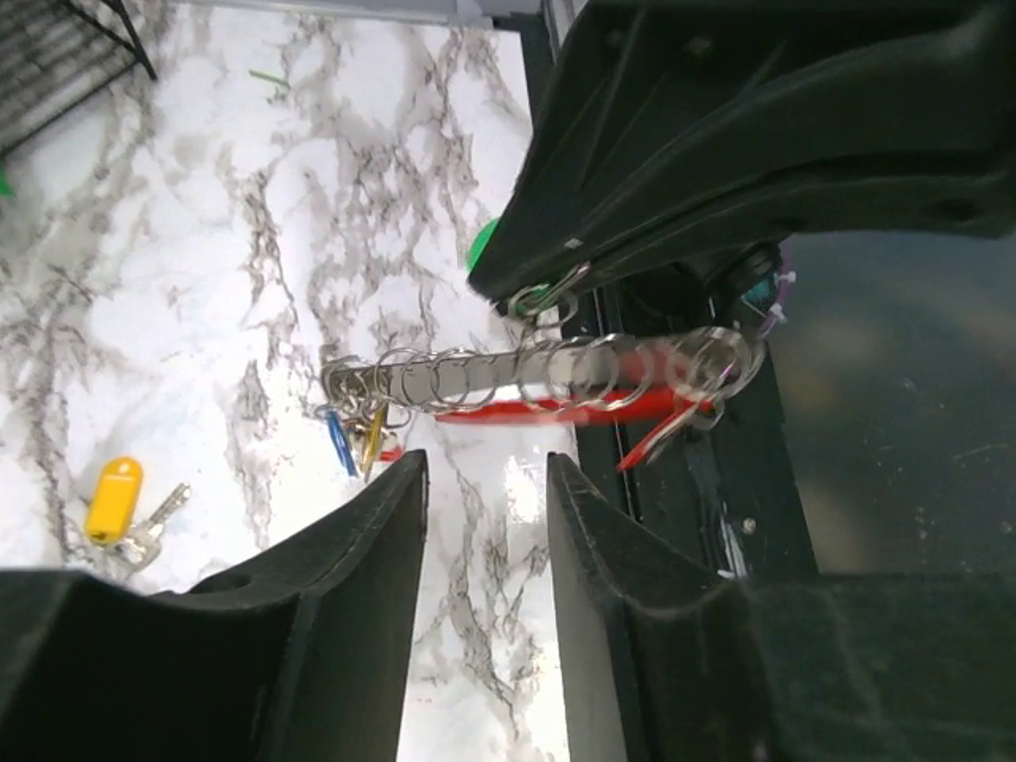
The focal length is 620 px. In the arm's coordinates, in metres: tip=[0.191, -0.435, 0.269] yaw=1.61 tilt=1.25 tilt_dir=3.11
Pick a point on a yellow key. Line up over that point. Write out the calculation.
Yellow key: at (111, 511)
Going straight down, the gripper lands at: (423, 566)
Gap right in the image ≈ -0.175 m
Gap up in the image ≈ 0.025 m
Image right, in the arm's axes = (cos(yaw), sin(yaw)) = (cos(1.61), sin(1.61)) = (-0.039, 0.999)
Image up, in the arm's axes = (-sin(yaw), cos(yaw)) = (-0.999, -0.039)
Move = gap right * image right + gap up * image up = -0.175 * (-0.039, 0.999) + 0.025 * (-0.999, -0.039) = (-0.018, -0.176) m
Target = tip + move = (0.191, -0.435) + (-0.018, -0.176) = (0.173, -0.611) m
Length of the move = sqrt((-0.018)^2 + (-0.176)^2) = 0.177 m
Lined up before moving (within 0.02 m)? 0.177 >= 0.02, so no
